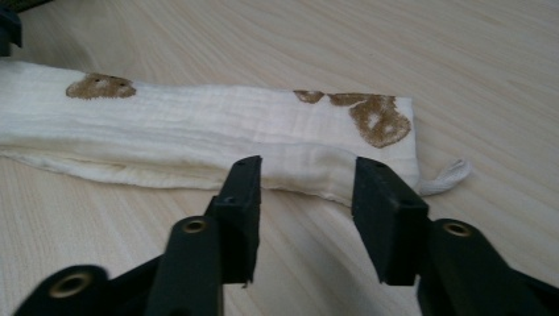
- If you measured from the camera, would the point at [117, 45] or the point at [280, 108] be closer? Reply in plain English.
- Between the point at [117, 45] and the point at [280, 108], the lens is nearest to the point at [280, 108].
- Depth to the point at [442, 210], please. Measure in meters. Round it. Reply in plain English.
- The z-distance from the camera to the point at [442, 210] is 0.14 m.
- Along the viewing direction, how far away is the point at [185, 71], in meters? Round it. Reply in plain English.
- From where the picture was taken, the point at [185, 71] is about 0.21 m away.
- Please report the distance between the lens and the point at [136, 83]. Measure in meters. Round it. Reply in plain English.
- Along the camera's viewing axis, the point at [136, 83] is 0.18 m out.
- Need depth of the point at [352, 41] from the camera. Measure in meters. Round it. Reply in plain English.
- The point at [352, 41] is at a depth of 0.22 m.
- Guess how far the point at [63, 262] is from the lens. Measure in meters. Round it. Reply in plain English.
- Looking through the camera, the point at [63, 262] is about 0.14 m away.
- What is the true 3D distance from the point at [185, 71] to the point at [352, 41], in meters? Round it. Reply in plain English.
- A straight line from the point at [185, 71] to the point at [352, 41] would be 0.13 m long.
